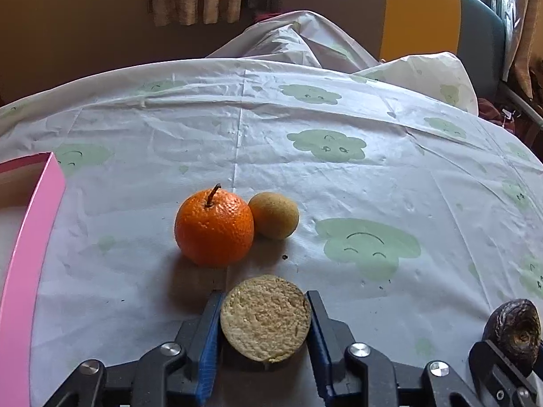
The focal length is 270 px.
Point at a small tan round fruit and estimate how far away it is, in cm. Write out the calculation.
Location: (273, 215)
Edge pixels: (269, 192), (281, 239)
Apparent size = √((281 - 269)² + (239 - 192)²) = 49 px
Physical size ≈ 2.5 cm
Depth = focal length × physical size / apparent size = 270 × 2.5 / 49 = 13.8 cm
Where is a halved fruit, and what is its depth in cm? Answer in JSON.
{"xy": [265, 318], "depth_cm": 9.8}
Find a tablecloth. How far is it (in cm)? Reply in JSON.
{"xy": [403, 164], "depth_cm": 20.6}
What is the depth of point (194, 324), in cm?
9.3
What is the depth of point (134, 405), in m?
0.051
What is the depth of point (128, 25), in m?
0.768
